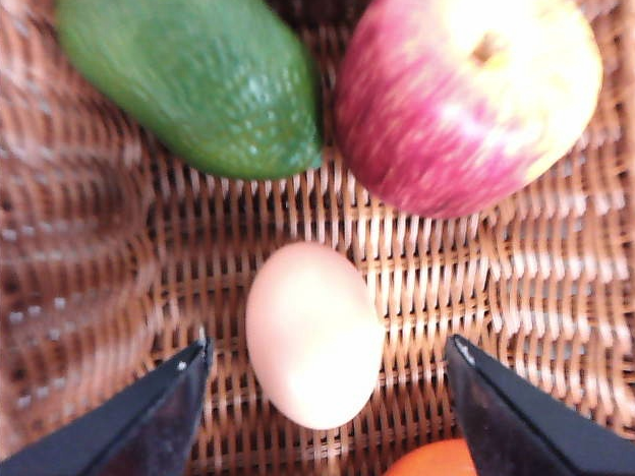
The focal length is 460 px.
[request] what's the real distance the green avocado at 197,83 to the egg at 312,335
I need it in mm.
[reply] 76
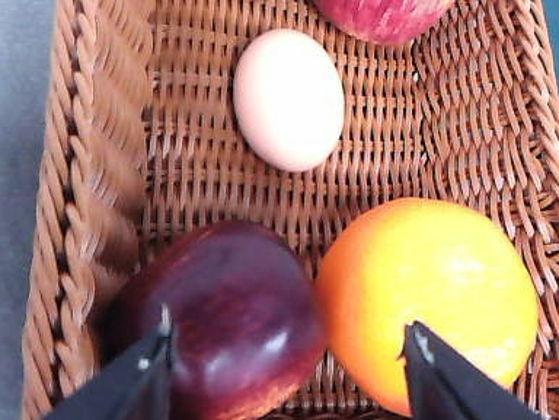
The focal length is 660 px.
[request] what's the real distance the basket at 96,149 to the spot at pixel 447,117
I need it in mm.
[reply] 166
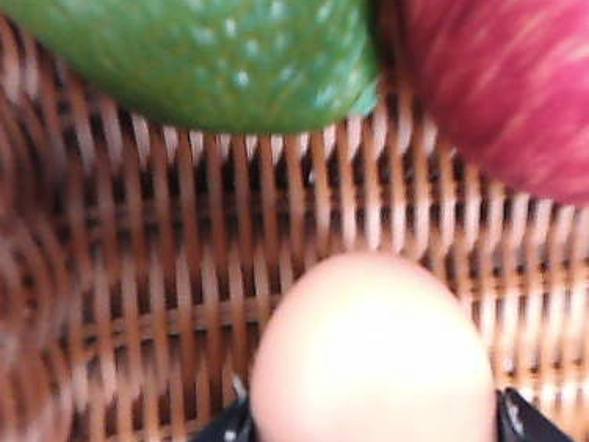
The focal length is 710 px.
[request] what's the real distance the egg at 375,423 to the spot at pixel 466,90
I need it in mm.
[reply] 52
